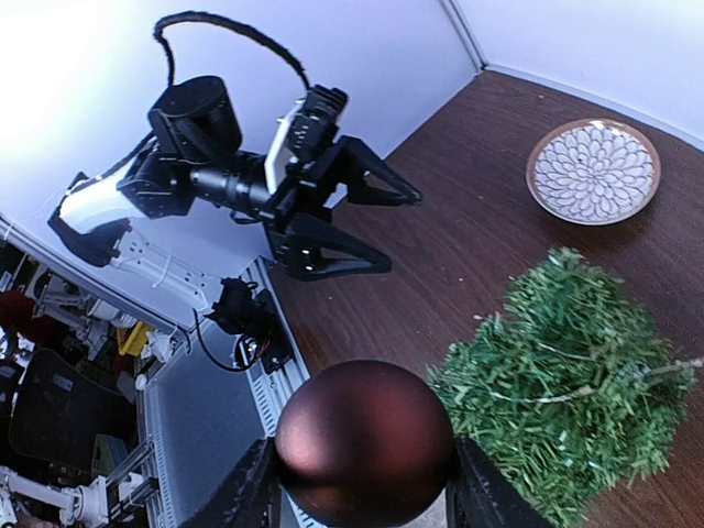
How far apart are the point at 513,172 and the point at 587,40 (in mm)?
282

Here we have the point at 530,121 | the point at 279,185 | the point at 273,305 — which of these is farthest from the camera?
the point at 273,305

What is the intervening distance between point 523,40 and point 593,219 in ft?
1.429

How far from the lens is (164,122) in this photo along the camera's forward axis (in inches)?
10.32

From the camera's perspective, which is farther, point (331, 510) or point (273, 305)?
point (273, 305)

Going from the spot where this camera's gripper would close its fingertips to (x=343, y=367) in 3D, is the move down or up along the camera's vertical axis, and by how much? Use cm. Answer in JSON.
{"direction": "up", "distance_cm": 2.8}

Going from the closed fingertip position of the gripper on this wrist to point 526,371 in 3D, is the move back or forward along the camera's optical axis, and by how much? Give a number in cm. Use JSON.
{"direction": "forward", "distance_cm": 8.4}

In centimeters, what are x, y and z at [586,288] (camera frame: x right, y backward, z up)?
(11.7, -16.5, -1.4)

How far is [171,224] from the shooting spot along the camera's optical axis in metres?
0.744

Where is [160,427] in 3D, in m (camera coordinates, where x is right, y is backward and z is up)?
(-0.491, -0.777, -0.413)

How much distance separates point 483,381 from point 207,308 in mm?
519

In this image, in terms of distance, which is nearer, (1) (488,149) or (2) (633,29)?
(2) (633,29)

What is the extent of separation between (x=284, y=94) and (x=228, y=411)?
642 millimetres

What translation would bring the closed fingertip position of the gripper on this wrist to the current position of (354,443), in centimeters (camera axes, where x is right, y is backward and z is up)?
(-0.2, 1.7, 1.5)

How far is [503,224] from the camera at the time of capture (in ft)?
1.777

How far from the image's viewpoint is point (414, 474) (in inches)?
2.93

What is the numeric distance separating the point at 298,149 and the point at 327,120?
0.108 feet

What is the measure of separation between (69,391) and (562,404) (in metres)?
1.699

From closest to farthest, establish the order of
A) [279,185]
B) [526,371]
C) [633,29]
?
[526,371], [279,185], [633,29]

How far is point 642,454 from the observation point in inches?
6.12

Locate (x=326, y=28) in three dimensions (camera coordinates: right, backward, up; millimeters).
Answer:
(-62, -640, 462)

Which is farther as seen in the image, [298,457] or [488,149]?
[488,149]

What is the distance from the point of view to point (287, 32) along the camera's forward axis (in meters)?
0.615

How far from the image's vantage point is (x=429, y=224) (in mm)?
627

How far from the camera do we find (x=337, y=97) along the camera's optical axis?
22.9 cm

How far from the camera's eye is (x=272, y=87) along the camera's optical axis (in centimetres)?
67.0

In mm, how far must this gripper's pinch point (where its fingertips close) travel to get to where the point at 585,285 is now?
140
